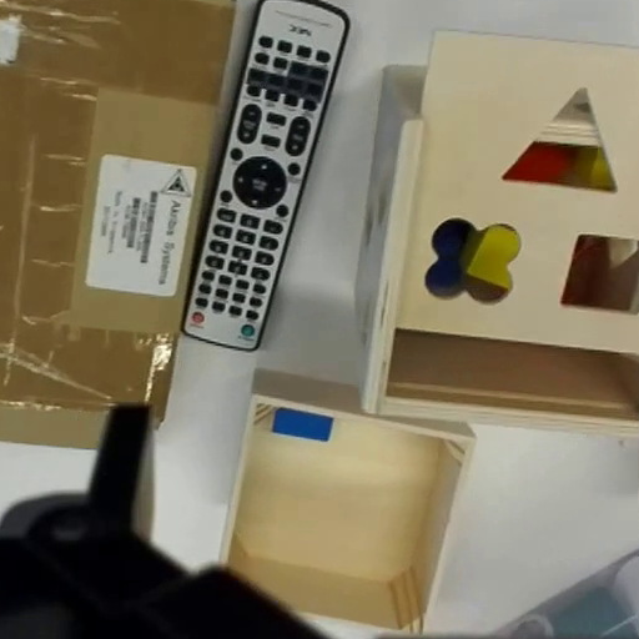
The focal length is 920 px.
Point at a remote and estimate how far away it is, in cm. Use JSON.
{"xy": [298, 26], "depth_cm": 47.3}
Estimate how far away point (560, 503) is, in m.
0.605
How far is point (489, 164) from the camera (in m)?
0.391
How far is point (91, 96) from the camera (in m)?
0.462
